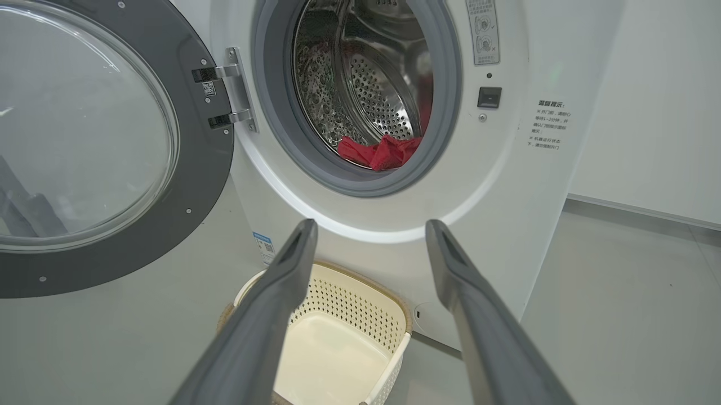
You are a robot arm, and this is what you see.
the steel drum at pixel column 366, row 73 camera range (inches) ... 26.4
distance from camera to point column 273, row 98 (inches) ... 17.0
distance from camera to the door hinge at pixel column 239, row 91 (inches) ... 17.2
camera-to-grey gasket at pixel column 295, row 149 distance (inches) ... 17.8
point column 186, row 361/point column 290, row 250 closer to camera ... point column 290, row 250
point column 134, row 211 depth (from camera) (inches) ... 14.8
